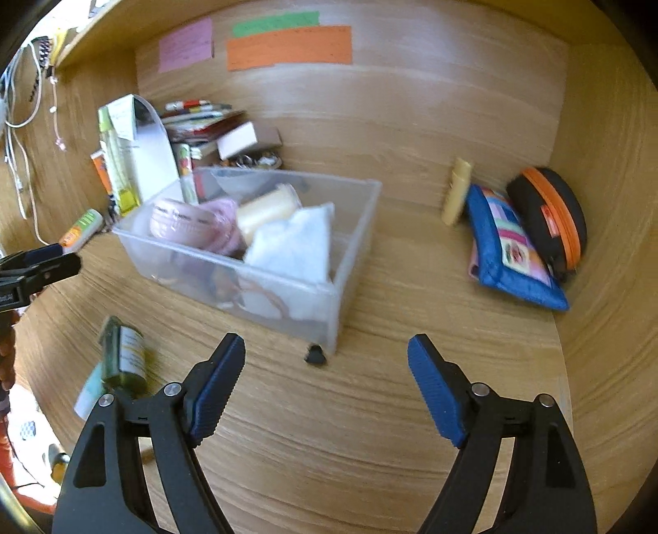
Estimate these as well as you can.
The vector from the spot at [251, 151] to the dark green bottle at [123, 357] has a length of 32.5 cm.
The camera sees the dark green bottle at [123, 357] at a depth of 14.1 cm.
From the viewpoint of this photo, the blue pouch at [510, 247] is 20.6 cm away.
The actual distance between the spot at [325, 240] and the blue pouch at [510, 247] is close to 18.6 cm.
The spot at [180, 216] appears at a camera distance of 17.9 cm.
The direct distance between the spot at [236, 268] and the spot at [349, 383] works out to 11.8 cm.
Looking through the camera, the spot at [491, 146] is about 27.5 cm away.
